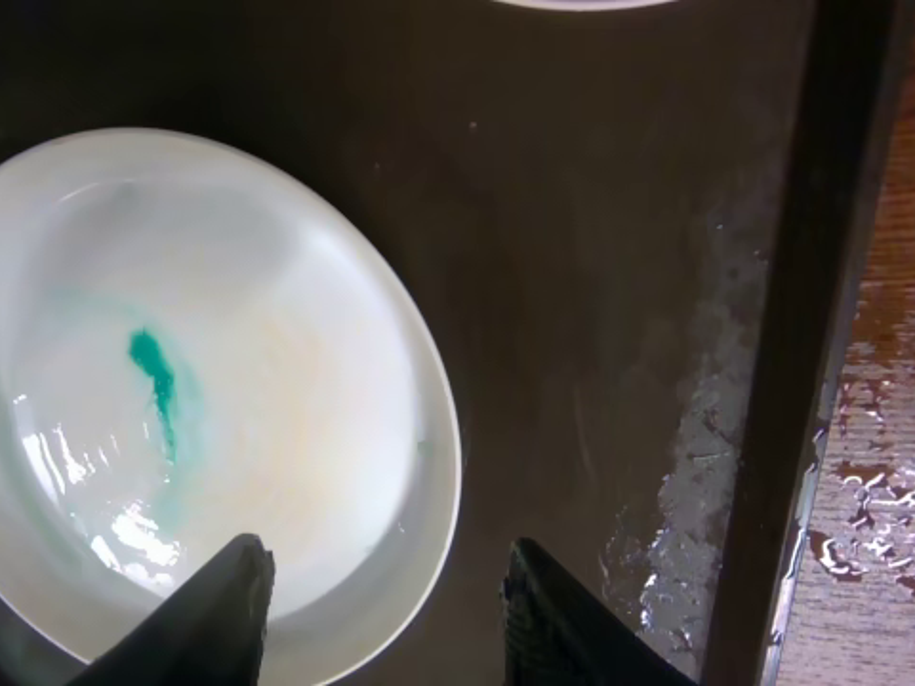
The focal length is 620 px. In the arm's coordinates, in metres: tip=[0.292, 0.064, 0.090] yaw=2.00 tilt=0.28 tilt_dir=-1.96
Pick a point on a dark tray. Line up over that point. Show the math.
Dark tray: pixel (633, 286)
Spot straight below the gripper: (443, 389)
Offset right in the image ~ 0.052 m
Offset up in the image ~ 0.032 m
Image right, in the arm's axes = (cos(yaw), sin(yaw)) = (cos(2.00), sin(2.00)) = (-0.416, 0.909)
Image up, in the arm's axes = (-sin(yaw), cos(yaw)) = (-0.909, -0.416)
Move = offset right * image right + offset up * image up = 0.052 * (-0.416, 0.909) + 0.032 * (-0.909, -0.416) = (-0.051, 0.034) m
Goal = tip + move = (0.292, 0.064) + (-0.051, 0.034) = (0.241, 0.098) m
Distance to move = sqrt((-0.051)**2 + 0.034**2) = 0.061 m
Already lined up (within 0.02 m)? 0.061 >= 0.02, so no
